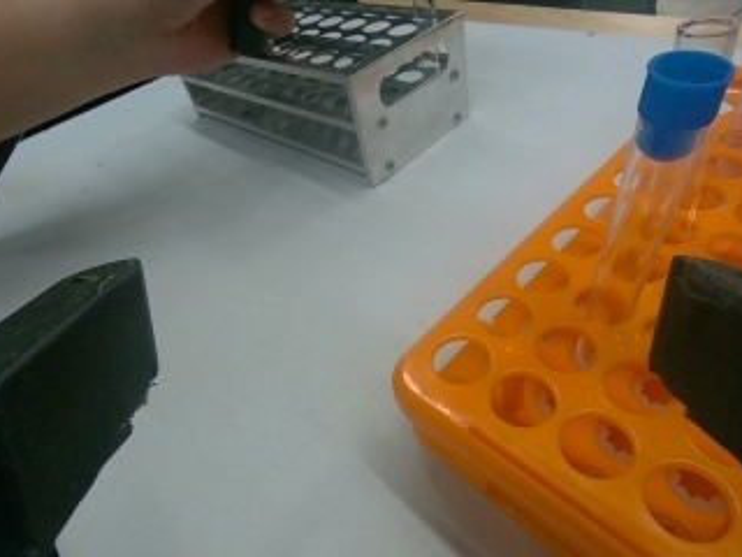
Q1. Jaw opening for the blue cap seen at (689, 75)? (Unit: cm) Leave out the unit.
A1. 1.5

